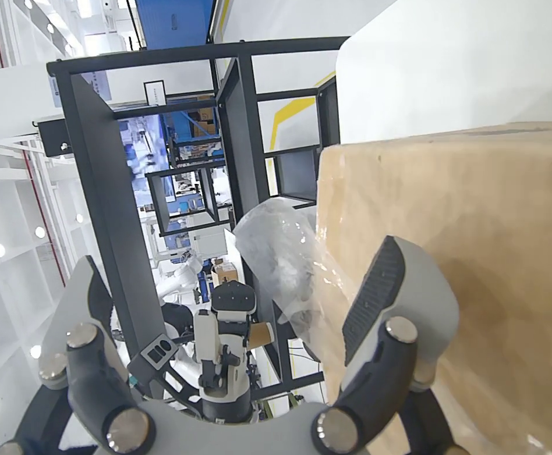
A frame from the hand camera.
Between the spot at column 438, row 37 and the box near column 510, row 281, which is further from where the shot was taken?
the spot at column 438, row 37
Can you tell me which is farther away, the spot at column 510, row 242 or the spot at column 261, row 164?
the spot at column 261, row 164
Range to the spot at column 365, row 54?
38.8 centimetres
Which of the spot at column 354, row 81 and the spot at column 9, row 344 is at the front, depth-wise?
the spot at column 354, row 81
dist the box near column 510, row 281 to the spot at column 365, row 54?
38.9 centimetres
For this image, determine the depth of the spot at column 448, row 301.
8.4 centimetres
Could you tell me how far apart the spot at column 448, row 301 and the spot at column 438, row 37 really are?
31.3 centimetres
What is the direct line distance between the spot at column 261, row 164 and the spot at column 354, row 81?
23.2 centimetres
